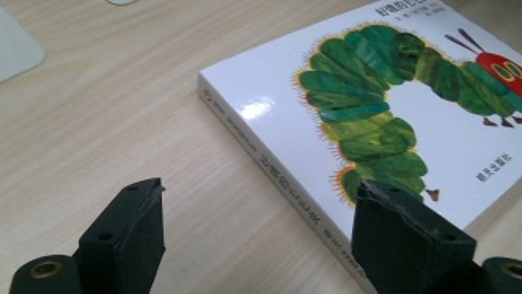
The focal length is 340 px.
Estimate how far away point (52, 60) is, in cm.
18.2
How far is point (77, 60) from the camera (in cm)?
18.3
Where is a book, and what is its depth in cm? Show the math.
Location: (389, 96)
Edge pixels: (322, 20), (486, 213)
Size in the image = sqrt((486 - 322)^2 + (213 - 20)^2) = 253 px
Actual size: about 13.0 cm
Depth = focal length * actual size / size in the image = 340 * 13.0 / 253 = 17.5 cm
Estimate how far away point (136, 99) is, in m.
0.172
